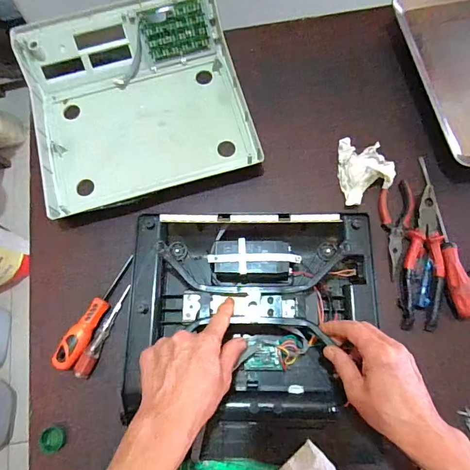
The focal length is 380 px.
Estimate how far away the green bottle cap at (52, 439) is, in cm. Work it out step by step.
Edges: (52, 426), (52, 453)
True span parallel to the image plane ≈ 3.7 cm
Apparent span = 453 − 426 = 27 px
Depth = focal length × true span ÷ apparent span = 380 × 3.7 ÷ 27 = 52.1 cm
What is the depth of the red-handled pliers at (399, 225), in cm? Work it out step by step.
Edges: (381, 188), (397, 276)
True span parallel to the image plane ≈ 13.3 cm
Apparent span = √((397 − 381)² + (276 − 188)²) = 89 px
Depth = focal length × true span ÷ apparent span = 380 × 13.3 ÷ 89 = 56.8 cm
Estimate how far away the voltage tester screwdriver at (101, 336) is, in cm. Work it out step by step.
Edges: (130, 285), (76, 377)
True span parallel to the image plane ≈ 15.2 cm
Apparent span = √((130 − 76)² + (377 − 285)²) = 107 px
Depth = focal length × true span ÷ apparent span = 380 × 15.2 ÷ 107 = 54.0 cm
